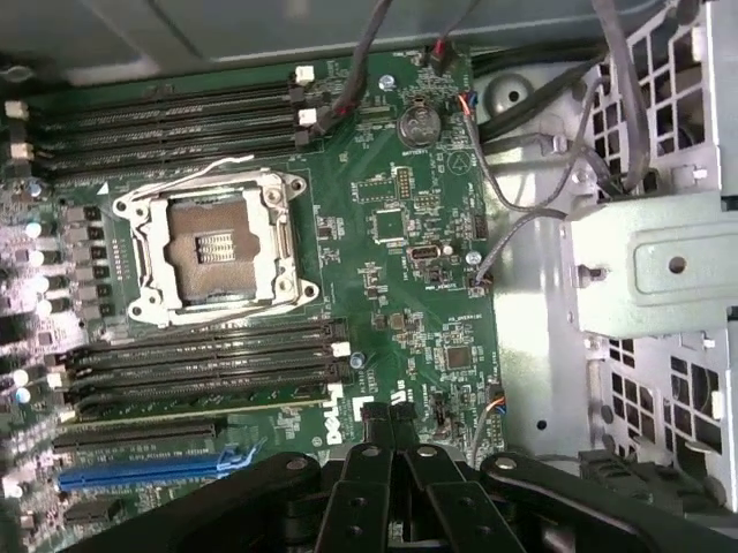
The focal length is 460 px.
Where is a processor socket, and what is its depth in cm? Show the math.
Location: (213, 242)
Opposite edges: (137, 258), (292, 238)
Size in pixels = sqrt((292 - 137)^2 + (258 - 238)^2) = 156 px
True size ≈ 8.3 cm
Depth = focal length * true size / size in pixels = 460 * 8.3 / 156 = 24.5 cm
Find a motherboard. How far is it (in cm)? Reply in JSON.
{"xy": [226, 277], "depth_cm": 23.9}
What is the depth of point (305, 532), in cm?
9.5
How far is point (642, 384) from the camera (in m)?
0.220
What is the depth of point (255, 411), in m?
0.247
